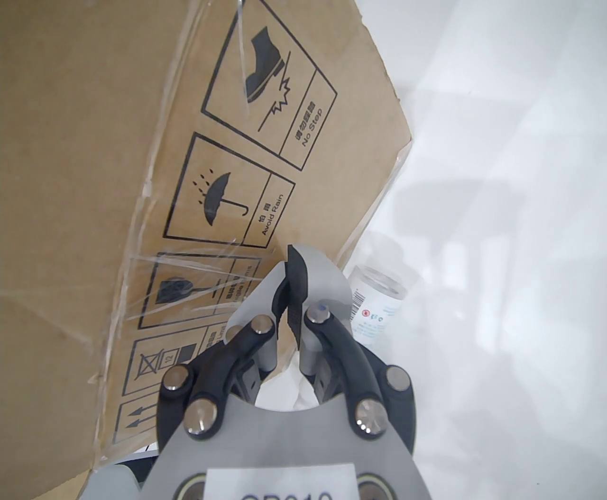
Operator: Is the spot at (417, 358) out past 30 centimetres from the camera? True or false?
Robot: False
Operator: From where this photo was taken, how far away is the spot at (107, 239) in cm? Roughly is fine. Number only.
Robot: 7
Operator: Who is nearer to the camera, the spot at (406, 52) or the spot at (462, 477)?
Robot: spot at (462, 477)
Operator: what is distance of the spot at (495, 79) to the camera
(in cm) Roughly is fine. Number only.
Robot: 14
